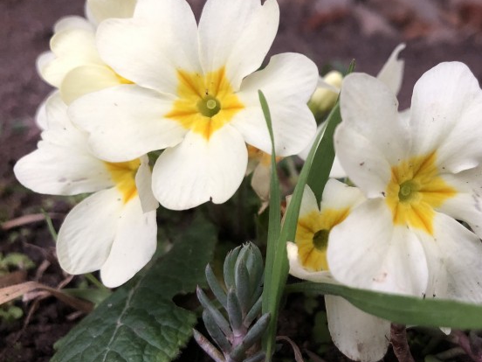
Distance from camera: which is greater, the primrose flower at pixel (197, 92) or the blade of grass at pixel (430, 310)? The primrose flower.
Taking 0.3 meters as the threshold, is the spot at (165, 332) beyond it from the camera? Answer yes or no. No.
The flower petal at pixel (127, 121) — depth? 0.134 meters.
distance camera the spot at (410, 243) 0.129 meters.
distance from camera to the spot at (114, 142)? 0.132 meters.
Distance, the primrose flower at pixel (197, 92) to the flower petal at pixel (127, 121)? 0.014 meters.
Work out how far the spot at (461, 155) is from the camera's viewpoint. 0.135 meters.
